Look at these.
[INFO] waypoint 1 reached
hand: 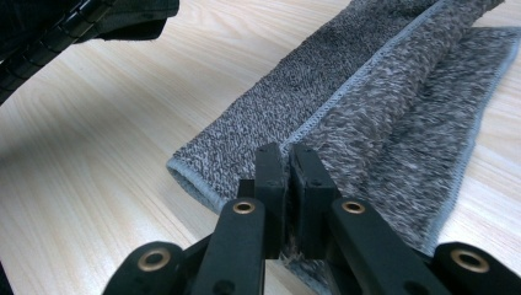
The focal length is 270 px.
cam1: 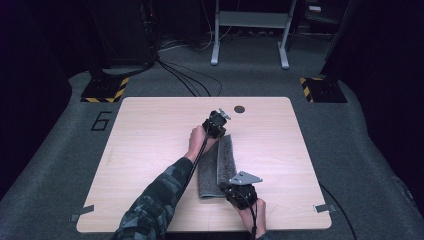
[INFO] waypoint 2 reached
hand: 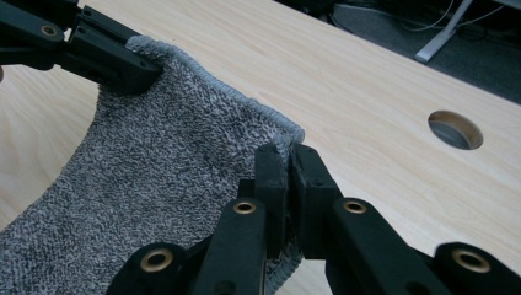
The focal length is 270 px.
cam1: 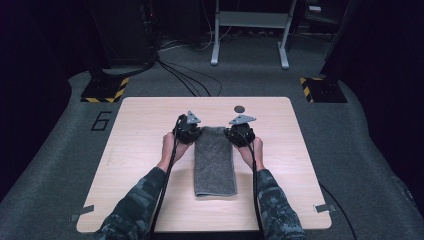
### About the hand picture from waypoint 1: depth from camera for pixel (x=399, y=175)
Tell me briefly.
The camera sees pixel (x=399, y=175) at a depth of 141 millimetres.

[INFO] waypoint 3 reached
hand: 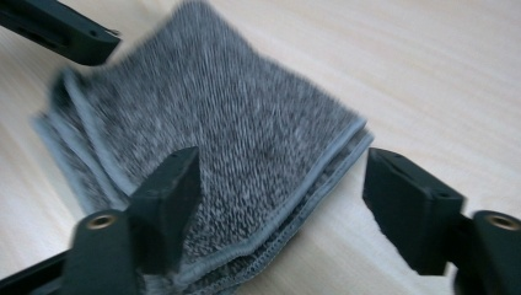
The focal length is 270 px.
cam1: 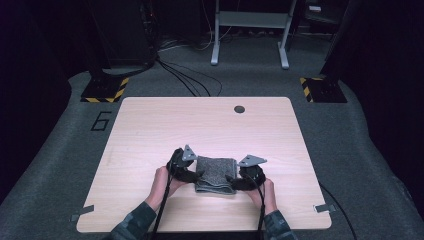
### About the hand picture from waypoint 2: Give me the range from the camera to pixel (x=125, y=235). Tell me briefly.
The estimated depth of pixel (x=125, y=235) from the camera is 125 millimetres.

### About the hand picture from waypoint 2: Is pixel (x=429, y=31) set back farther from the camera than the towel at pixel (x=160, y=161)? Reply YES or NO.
YES

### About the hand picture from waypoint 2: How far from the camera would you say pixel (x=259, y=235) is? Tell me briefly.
Pixel (x=259, y=235) has a depth from the camera of 59 millimetres.

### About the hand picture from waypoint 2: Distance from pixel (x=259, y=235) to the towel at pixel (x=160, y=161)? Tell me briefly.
The distance of the towel at pixel (x=160, y=161) from pixel (x=259, y=235) is about 82 millimetres.

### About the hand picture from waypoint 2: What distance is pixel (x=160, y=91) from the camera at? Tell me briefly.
Looking through the camera, pixel (x=160, y=91) is about 122 millimetres away.

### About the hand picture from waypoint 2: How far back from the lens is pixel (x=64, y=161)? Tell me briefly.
The distance between the lens and pixel (x=64, y=161) is 207 millimetres.

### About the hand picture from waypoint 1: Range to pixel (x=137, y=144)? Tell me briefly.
The depth of pixel (x=137, y=144) is 194 millimetres.

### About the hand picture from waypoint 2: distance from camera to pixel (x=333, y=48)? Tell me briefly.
The depth of pixel (x=333, y=48) is 326 millimetres.

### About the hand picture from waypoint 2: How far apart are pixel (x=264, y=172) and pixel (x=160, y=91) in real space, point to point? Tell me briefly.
The Euclidean distance from pixel (x=264, y=172) to pixel (x=160, y=91) measures 72 millimetres.

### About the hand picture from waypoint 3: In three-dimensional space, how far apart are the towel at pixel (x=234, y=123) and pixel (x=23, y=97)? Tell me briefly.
The distance of the towel at pixel (x=234, y=123) from pixel (x=23, y=97) is about 142 millimetres.

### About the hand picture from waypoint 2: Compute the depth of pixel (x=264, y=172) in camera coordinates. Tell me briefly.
The camera is separated from pixel (x=264, y=172) by 78 millimetres.

